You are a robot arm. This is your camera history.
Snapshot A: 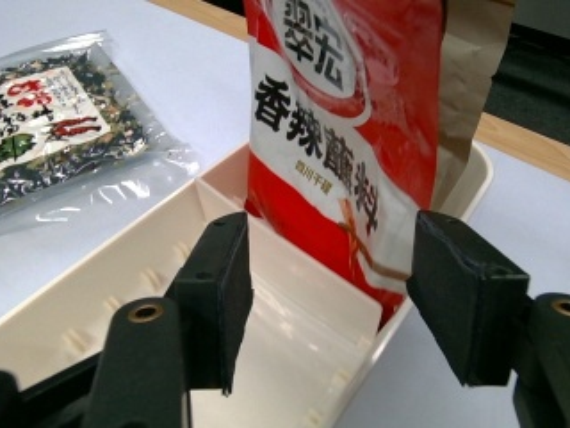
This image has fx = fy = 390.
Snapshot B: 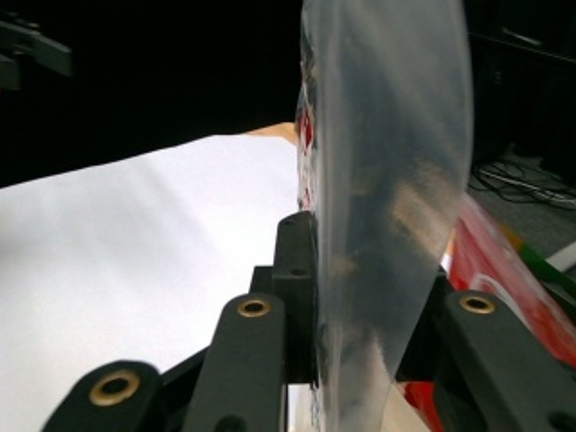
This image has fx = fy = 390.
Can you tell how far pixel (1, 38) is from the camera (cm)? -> The distance between the lens and pixel (1, 38) is 36.4 cm.
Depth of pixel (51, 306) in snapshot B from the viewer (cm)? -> Pixel (51, 306) in snapshot B has a depth from the camera of 42.5 cm.
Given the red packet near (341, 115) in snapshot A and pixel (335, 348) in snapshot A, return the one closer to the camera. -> In the comparison between the red packet near (341, 115) in snapshot A and pixel (335, 348) in snapshot A, the closer to the camera is the red packet near (341, 115) in snapshot A.
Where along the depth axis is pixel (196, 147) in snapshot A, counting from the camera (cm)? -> Pixel (196, 147) in snapshot A has a depth from the camera of 32.9 cm.
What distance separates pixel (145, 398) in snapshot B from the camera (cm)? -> Looking through the camera, pixel (145, 398) in snapshot B is about 5.6 cm away.
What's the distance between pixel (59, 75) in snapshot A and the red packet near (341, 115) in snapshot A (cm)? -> Pixel (59, 75) in snapshot A and the red packet near (341, 115) in snapshot A sit about 33.0 cm from each other.
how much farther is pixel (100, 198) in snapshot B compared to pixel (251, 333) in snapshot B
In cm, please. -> The extra depth of pixel (100, 198) in snapshot B over pixel (251, 333) in snapshot B is 50.9 cm.
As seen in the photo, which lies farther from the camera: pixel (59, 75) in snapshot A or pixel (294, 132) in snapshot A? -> Of pixel (59, 75) in snapshot A and pixel (294, 132) in snapshot A, the one farther from the camera is pixel (59, 75) in snapshot A.
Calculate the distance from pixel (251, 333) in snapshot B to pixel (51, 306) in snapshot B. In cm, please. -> distance from pixel (251, 333) in snapshot B to pixel (51, 306) in snapshot B is roughly 44.1 cm
